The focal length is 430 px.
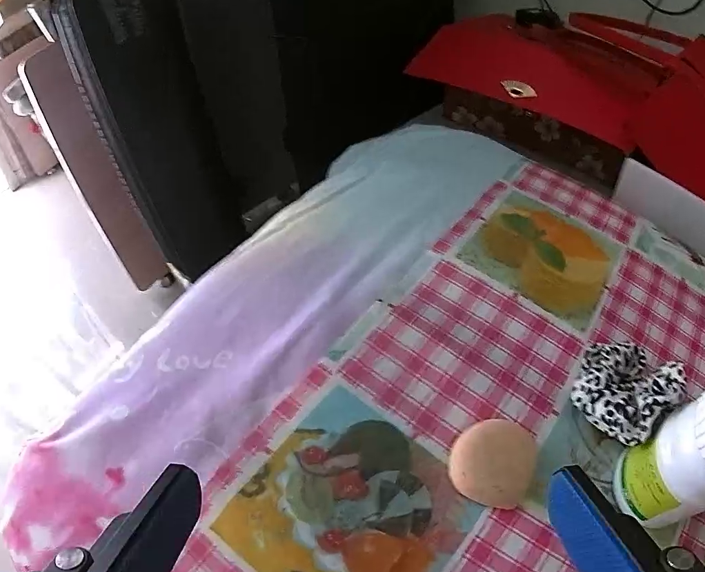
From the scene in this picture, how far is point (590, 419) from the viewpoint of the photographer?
0.207 m

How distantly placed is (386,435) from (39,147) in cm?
202.8

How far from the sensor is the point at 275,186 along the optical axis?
79.8 cm

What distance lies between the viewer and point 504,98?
17.86 inches

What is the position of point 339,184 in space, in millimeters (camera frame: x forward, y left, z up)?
(386, 12, 95)

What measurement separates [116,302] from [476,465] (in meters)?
1.044

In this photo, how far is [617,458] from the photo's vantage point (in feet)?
0.689

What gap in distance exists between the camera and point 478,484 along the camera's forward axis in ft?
0.655

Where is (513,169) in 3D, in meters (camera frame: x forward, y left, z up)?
(0.391, -0.158, 0.121)

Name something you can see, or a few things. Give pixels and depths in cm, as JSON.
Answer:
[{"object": "leopard-print scrunchie", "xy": [626, 386], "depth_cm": 21.0}, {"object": "white bottle", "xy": [698, 455], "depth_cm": 13.0}, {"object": "tan sponge ball", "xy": [492, 462], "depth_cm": 20.4}]

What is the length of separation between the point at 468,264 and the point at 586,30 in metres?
0.361

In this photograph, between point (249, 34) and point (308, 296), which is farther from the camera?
point (249, 34)

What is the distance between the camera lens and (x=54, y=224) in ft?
4.236

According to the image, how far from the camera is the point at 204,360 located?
27.1cm

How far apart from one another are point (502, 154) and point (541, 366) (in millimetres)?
250

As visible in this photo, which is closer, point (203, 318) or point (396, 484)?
point (396, 484)

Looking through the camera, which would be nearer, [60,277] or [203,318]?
[203,318]

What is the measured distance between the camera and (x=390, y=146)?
425mm
